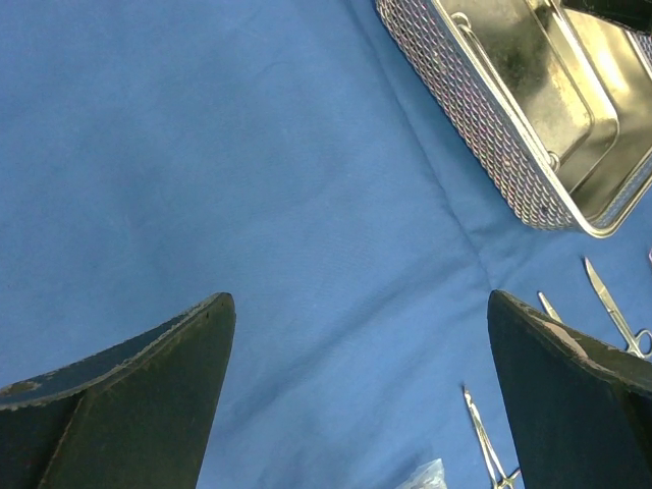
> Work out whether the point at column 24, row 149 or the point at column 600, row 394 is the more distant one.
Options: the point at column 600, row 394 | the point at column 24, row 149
the point at column 24, row 149
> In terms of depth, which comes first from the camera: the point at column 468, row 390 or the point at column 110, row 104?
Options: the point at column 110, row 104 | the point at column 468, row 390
the point at column 110, row 104
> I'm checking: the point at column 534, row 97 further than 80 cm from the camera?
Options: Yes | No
No
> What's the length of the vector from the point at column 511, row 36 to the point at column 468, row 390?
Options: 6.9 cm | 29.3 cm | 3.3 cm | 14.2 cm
29.3 cm
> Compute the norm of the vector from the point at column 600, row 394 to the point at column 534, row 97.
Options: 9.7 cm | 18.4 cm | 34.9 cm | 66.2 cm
34.9 cm
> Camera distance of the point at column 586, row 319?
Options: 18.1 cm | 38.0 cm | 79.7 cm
38.0 cm
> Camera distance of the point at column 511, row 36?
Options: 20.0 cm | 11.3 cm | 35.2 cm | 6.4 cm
35.2 cm
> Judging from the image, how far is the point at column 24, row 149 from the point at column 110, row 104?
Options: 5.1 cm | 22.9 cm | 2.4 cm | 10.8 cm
5.1 cm
